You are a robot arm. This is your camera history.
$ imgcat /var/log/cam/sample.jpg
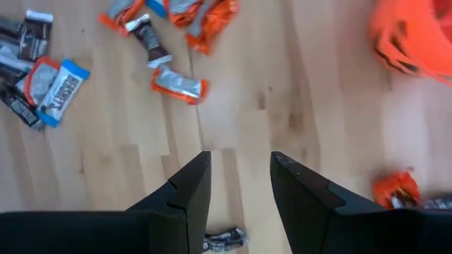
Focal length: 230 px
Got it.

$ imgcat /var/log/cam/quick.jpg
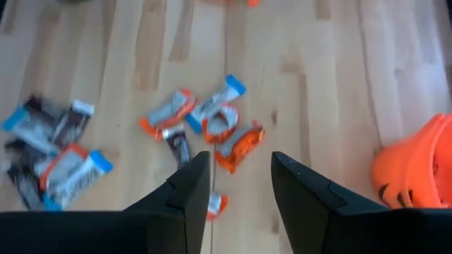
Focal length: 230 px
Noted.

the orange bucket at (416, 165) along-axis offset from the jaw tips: 8.9 centimeters
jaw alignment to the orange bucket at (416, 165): 16.8 centimeters to the right; 5.3 centimeters down
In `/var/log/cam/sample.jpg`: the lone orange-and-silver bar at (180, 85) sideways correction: 6.3 centimeters to the left
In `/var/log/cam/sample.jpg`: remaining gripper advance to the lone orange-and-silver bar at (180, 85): 17.3 centimeters
